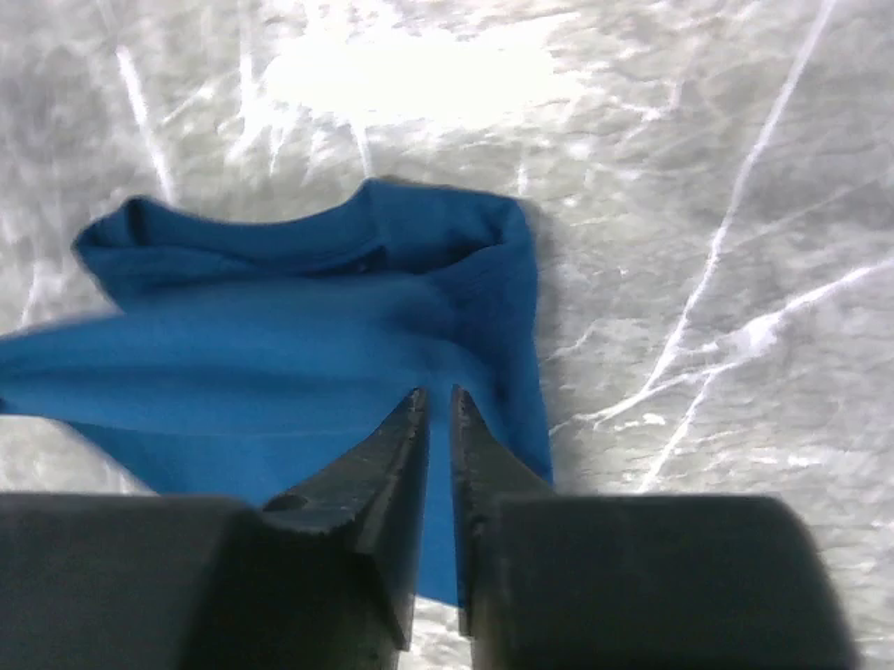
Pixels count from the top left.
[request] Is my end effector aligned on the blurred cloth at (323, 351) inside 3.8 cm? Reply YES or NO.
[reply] NO
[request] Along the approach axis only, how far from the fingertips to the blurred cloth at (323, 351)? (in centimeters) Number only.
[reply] 5.5
